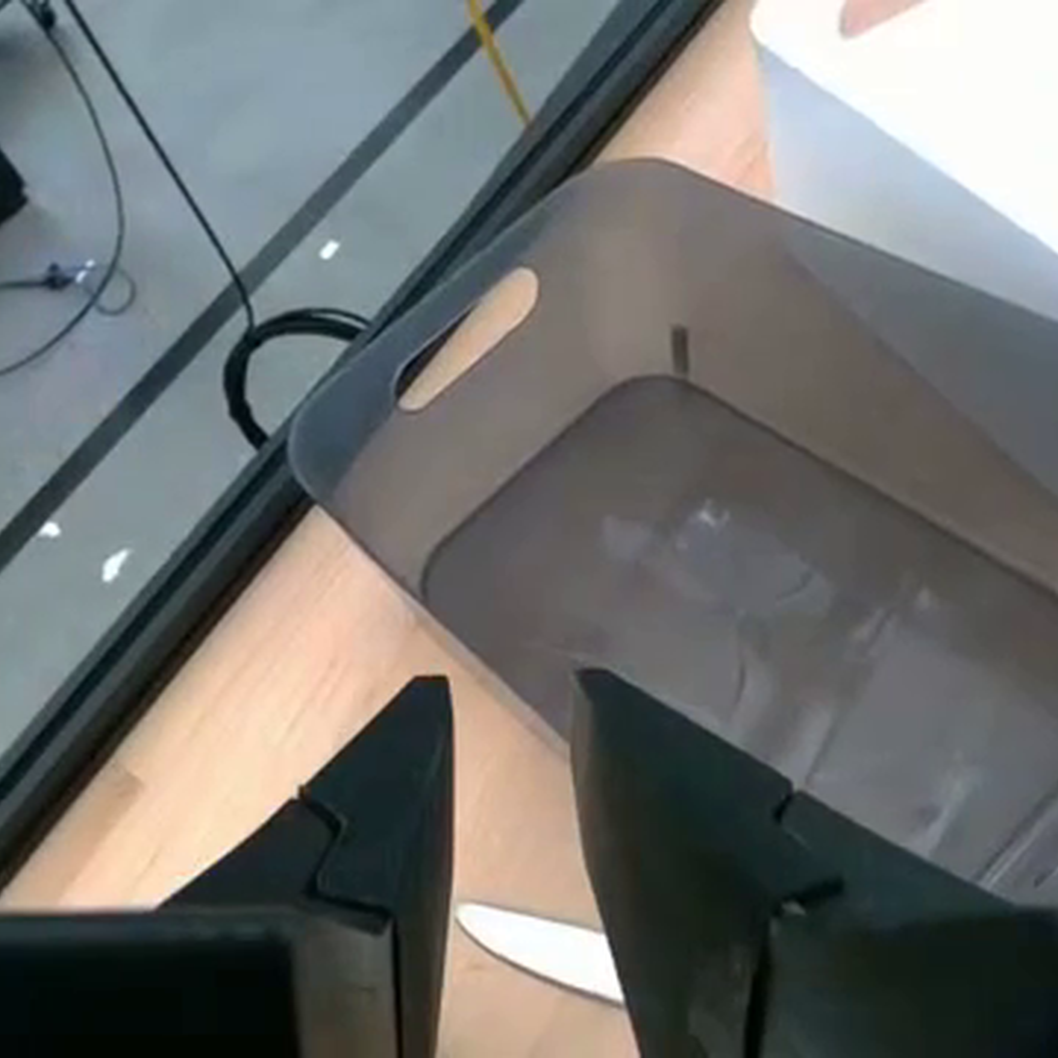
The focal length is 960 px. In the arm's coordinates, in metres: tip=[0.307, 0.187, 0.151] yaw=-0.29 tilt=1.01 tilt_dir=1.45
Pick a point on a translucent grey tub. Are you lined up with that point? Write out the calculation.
Translucent grey tub: pixel (792, 589)
Where the gripper would land if lowered vertically: (627, 984)
Gap right in the picture ≈ 0.059 m
Gap up in the picture ≈ 0.099 m
Picture right, in the arm's axes = (cos(yaw), sin(yaw)) = (cos(-0.29), sin(-0.29)) = (0.958, -0.286)
Picture up, in the arm's axes = (-sin(yaw), cos(yaw)) = (0.286, 0.958)
Move = gap right × picture right + gap up × picture up = 0.059 × (0.958, -0.286) + 0.099 × (0.286, 0.958) = (0.085, 0.078) m
Goal = tip + move = (0.307, 0.187) + (0.085, 0.078) = (0.392, 0.265) m
Length of the move = √(0.085² + 0.078²) = 0.115 m
Lined up (within 0.02 m)? 0.115 ≥ 0.02, so no
